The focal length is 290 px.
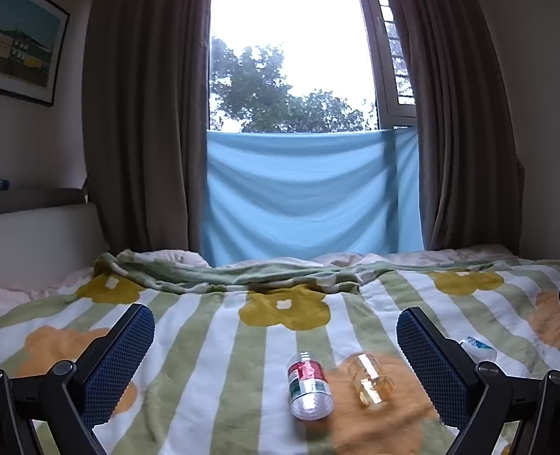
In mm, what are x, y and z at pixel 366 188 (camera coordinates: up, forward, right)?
(193, 1370, 423)

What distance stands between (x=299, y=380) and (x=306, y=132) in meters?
1.182

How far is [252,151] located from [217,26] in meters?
0.742

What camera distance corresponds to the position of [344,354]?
56.1 cm

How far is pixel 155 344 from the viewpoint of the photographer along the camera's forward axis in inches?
22.78

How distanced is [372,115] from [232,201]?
33.01 inches

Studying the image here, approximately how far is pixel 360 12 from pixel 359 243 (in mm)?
1304

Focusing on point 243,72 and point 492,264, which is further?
point 243,72

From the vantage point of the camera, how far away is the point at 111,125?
1.090 m

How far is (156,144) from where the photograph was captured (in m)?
1.087

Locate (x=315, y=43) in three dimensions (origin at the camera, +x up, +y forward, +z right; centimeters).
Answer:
(96.3, 128.8, 18.6)

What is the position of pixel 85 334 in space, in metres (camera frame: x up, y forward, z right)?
(-0.247, 0.526, -0.449)

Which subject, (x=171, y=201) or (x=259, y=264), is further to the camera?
(x=171, y=201)

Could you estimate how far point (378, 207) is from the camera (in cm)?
139.0

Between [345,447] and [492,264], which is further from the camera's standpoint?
[492,264]

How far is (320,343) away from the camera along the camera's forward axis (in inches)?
24.01

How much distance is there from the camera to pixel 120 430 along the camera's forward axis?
320mm

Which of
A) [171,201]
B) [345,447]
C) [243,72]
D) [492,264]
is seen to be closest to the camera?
[345,447]

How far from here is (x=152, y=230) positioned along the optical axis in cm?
115.7

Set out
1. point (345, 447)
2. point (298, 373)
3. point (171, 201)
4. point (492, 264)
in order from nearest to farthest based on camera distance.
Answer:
point (345, 447) < point (298, 373) < point (492, 264) < point (171, 201)

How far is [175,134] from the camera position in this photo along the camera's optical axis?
109.2 cm

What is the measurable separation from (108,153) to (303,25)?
1.174 metres

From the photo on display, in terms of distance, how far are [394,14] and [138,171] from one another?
4.840ft
